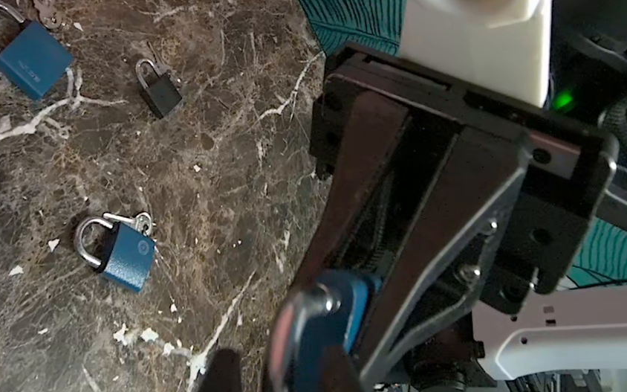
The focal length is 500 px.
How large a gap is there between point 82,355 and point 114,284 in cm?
4.8

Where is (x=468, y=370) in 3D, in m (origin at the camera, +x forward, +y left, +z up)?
(0.507, -0.137, -0.140)

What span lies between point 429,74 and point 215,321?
329 mm

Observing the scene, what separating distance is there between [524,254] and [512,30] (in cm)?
7.6

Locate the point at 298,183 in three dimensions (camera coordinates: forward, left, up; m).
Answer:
(0.589, 0.020, 0.018)

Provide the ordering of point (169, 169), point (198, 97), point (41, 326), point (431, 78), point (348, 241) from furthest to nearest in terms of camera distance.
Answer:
point (198, 97) → point (169, 169) → point (41, 326) → point (431, 78) → point (348, 241)

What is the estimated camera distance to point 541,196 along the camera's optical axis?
176 mm

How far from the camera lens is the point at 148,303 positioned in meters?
0.40

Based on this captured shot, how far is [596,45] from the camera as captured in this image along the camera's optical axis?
208 millimetres

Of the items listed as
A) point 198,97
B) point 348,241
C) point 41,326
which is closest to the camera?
point 348,241

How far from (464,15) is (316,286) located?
0.250 ft

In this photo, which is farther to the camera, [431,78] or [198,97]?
[198,97]

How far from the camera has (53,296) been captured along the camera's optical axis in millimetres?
340

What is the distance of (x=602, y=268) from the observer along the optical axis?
31.49 inches

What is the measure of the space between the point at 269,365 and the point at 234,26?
501 millimetres

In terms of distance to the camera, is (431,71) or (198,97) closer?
(431,71)

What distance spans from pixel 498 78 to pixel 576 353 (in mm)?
356

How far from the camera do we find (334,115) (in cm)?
19.1

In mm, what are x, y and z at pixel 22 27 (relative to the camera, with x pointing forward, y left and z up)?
(333, 212, 113)

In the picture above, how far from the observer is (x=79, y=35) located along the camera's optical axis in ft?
1.25

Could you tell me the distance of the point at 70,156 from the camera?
0.36 meters

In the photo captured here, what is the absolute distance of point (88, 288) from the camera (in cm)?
36.2
